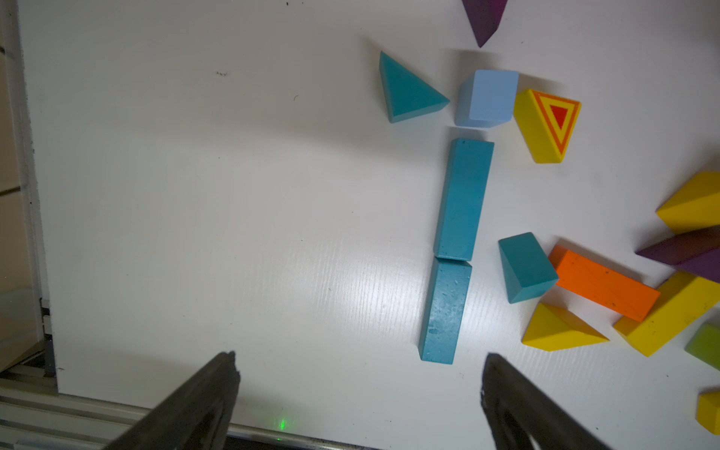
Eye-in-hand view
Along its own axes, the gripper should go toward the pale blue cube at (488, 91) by 8.7 centimeters to the right and 8.7 centimeters up.
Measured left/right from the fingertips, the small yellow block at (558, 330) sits 16.0 centimeters to the right.
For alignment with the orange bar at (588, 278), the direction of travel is right.
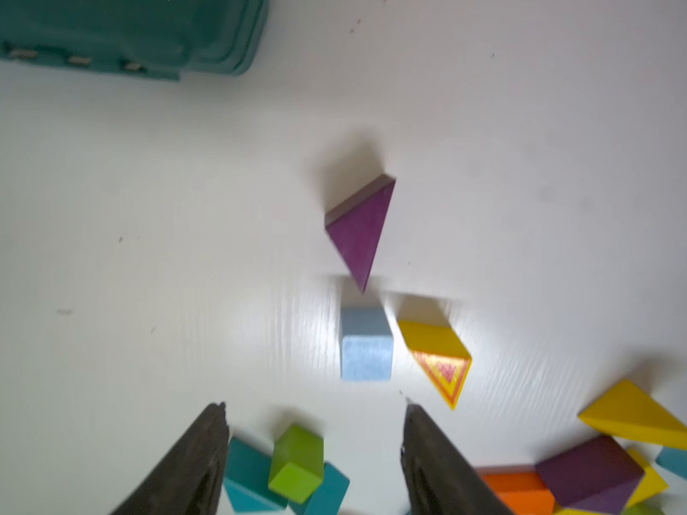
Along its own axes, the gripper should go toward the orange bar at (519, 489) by 16.0 centimeters to the right and 16.4 centimeters down.
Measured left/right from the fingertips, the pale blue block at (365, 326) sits 3.0 centimeters to the right.
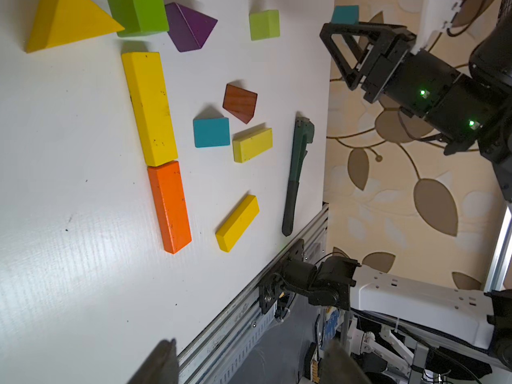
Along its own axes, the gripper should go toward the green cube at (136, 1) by 8.4 centimeters to the left and 12.0 centimeters up.
